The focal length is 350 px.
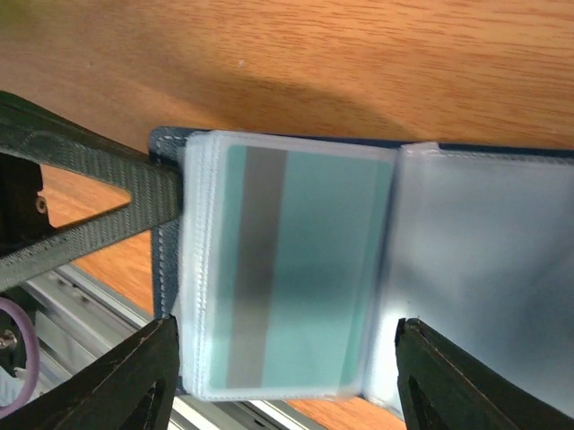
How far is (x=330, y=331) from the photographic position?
0.397 feet

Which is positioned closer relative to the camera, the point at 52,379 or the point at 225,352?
the point at 225,352

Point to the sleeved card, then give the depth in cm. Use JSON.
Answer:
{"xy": [296, 260], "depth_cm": 11.3}

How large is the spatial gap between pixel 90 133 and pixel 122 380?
0.077 metres

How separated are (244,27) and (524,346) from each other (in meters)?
0.152

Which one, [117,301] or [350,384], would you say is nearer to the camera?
[350,384]

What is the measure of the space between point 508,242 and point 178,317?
0.346 feet

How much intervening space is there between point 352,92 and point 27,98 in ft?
0.732

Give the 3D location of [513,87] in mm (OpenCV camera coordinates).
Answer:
(69, -38, 105)

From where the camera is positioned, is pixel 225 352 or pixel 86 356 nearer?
pixel 225 352

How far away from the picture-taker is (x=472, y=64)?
11.0cm

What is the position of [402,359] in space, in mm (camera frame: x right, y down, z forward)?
(32, 40, 95)

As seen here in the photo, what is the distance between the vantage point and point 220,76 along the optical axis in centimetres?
15.6

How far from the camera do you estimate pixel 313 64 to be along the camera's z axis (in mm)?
135

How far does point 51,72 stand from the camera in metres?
0.215

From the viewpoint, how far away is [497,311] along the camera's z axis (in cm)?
10.5

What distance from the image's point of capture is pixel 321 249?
11.4 cm

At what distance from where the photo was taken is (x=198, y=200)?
0.351 ft
